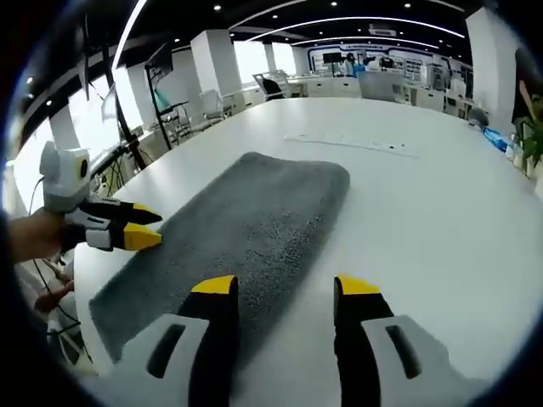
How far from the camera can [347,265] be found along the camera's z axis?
0.464ft

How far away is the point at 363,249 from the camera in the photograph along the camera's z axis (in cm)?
14.9

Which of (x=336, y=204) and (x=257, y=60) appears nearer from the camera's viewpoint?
(x=336, y=204)

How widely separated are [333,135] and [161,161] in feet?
1.761

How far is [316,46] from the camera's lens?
4562 mm

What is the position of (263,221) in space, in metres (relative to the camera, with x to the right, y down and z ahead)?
(-0.008, 0.018, 0.178)

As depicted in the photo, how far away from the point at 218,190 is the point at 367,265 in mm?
194

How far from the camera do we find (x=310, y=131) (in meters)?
0.403

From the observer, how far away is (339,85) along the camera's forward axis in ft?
6.394

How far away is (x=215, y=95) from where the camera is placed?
274.2 cm

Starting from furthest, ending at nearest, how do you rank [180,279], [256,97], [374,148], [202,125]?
[256,97] → [202,125] → [374,148] → [180,279]

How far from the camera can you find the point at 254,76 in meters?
1.968

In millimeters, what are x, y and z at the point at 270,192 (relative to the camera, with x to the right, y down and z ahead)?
(-1, -13, 211)

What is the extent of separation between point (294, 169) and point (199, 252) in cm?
15.3

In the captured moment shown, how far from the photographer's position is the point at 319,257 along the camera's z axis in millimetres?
153

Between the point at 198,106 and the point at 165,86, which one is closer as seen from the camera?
the point at 165,86

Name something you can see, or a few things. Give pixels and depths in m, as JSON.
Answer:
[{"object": "bare table", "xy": [426, 221], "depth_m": 0.146}]

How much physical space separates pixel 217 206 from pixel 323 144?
0.791 feet
